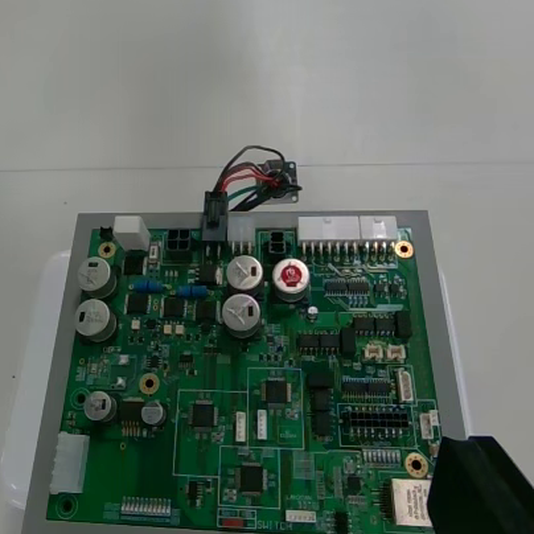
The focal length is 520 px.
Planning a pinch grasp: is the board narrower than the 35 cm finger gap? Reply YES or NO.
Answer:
YES.
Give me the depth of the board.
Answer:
23.6 cm.
